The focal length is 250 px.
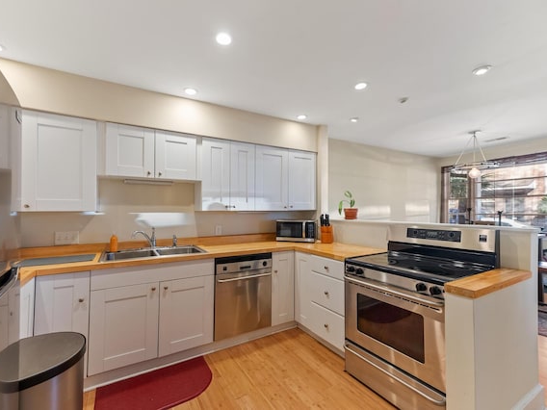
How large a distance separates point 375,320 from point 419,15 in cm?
202

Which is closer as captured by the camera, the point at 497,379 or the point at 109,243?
the point at 497,379

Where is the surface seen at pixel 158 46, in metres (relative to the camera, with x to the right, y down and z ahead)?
(-0.83, -1.13, 1.78)

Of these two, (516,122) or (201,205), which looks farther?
(516,122)

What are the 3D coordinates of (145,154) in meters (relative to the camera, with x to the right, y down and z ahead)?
(-1.22, -0.48, 2.37)

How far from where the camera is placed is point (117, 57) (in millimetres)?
1879

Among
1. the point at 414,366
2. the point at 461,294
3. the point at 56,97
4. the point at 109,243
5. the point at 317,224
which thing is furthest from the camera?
the point at 317,224

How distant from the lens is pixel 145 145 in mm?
2367

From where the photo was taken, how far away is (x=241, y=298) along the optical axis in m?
2.46

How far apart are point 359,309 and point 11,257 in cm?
208

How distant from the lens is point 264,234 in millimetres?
3380

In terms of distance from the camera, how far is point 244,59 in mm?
1957

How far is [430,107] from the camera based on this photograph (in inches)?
118

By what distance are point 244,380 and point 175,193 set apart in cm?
191

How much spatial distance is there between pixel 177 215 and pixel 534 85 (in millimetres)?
3773

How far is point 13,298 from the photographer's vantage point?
810 millimetres

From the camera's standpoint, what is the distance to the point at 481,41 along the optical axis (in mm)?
1799

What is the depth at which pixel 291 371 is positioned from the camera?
210cm

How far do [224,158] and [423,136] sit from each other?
3.34m

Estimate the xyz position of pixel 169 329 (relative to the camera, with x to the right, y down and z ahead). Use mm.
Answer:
(-877, 1051, 2099)

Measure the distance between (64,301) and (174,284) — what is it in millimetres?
749

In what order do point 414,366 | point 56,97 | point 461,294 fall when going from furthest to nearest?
point 56,97 → point 414,366 → point 461,294
